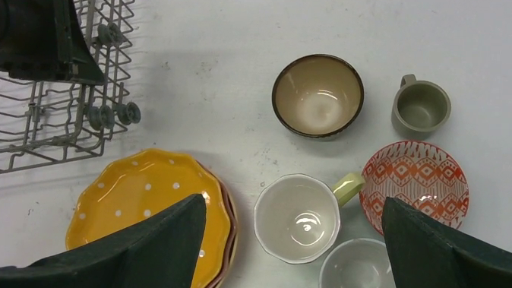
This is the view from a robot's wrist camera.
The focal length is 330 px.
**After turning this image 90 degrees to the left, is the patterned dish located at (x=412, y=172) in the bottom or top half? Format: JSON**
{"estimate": "top"}

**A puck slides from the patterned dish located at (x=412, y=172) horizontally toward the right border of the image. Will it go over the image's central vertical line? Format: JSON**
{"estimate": "no"}

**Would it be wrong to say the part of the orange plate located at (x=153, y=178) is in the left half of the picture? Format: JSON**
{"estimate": "no"}

